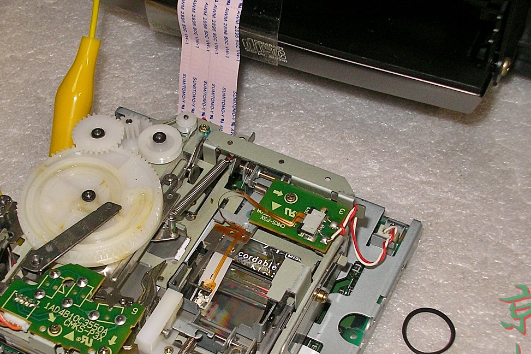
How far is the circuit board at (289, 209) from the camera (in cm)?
33.8
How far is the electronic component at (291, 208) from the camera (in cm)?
33.8
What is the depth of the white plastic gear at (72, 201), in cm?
34.1
